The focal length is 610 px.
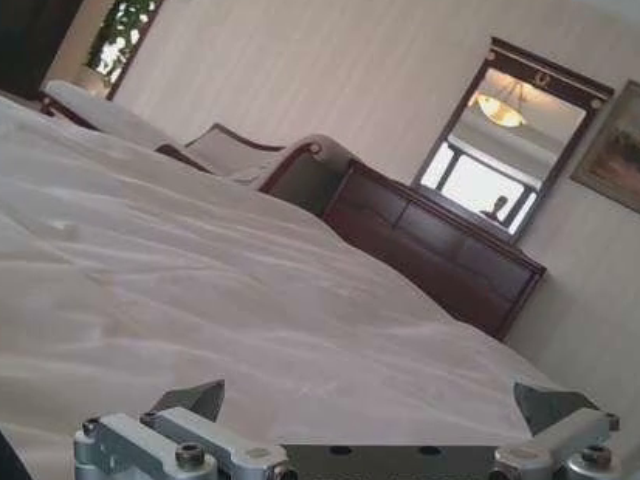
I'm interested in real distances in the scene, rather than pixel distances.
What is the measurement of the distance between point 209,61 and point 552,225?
2.52 m

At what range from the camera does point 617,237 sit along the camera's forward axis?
315.4 centimetres

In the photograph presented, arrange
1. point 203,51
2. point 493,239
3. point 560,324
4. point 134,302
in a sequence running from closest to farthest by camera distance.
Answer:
point 134,302 < point 493,239 < point 560,324 < point 203,51

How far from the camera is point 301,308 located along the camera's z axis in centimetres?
70.9

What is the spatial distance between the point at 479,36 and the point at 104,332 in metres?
3.55

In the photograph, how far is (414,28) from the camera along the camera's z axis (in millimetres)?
3693

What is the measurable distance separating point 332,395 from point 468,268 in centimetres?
254.4

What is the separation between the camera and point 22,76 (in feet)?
15.57

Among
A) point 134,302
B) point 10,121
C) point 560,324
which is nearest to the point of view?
point 134,302

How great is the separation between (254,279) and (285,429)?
299mm

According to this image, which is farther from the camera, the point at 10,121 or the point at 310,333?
the point at 10,121

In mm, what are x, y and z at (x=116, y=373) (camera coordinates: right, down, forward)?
(-120, 80, 362)

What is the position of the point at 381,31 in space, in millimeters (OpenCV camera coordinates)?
(387, -1291, 3772)

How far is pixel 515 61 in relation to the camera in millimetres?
3400

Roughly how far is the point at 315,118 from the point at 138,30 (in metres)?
1.66

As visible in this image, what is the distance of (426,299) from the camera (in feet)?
4.72

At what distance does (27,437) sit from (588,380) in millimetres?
3319

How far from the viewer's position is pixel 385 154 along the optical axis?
3684 millimetres

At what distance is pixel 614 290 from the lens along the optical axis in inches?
123.44

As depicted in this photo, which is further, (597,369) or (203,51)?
(203,51)

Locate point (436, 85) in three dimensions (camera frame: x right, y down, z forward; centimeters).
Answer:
(69.4, -91.6, 360.7)

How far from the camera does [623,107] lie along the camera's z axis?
3195 mm
